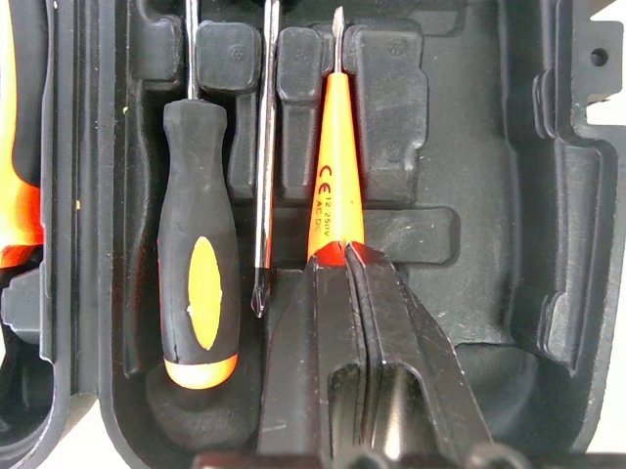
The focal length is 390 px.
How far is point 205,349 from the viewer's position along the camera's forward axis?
0.335ft

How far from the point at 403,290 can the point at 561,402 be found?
0.072m

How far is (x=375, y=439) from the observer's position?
0.217ft

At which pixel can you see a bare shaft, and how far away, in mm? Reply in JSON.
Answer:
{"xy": [264, 166], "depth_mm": 109}

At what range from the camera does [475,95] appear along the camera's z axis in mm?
122

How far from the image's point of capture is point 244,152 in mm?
109

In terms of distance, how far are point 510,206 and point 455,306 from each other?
36 millimetres

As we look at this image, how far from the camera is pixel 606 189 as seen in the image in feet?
0.337

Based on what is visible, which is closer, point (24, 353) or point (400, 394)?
point (400, 394)

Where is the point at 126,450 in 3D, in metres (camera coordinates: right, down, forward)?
(-0.049, 0.057, 0.100)

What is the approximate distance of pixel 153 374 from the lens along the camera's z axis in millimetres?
113

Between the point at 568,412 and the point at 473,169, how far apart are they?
7.5 cm

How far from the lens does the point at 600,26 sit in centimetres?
10.1

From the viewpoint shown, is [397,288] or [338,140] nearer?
[397,288]

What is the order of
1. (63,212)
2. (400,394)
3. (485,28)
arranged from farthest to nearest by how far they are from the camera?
1. (485,28)
2. (63,212)
3. (400,394)

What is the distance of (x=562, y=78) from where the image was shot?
0.103 metres

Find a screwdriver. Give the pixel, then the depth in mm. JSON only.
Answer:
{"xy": [196, 254], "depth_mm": 101}

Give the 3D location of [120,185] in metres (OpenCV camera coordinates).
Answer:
(-0.051, -0.013, 0.102)

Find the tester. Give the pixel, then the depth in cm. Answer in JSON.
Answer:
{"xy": [335, 166], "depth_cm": 10.4}

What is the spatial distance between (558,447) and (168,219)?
0.122 meters
